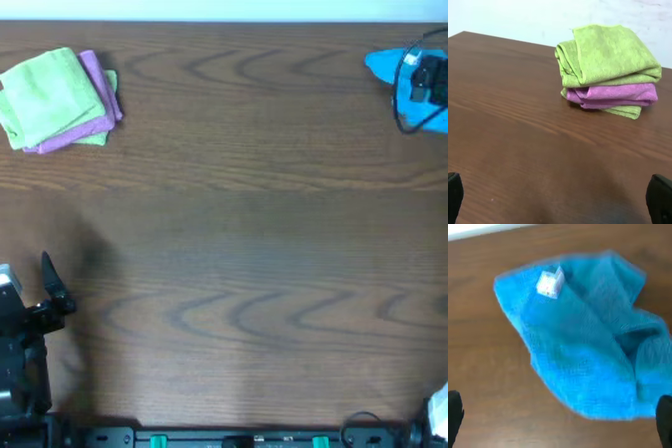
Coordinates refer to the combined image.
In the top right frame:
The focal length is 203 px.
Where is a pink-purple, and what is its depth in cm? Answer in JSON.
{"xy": [617, 94], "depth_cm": 32.5}
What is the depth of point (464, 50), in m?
0.58
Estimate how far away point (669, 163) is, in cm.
29.6
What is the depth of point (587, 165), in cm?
28.7
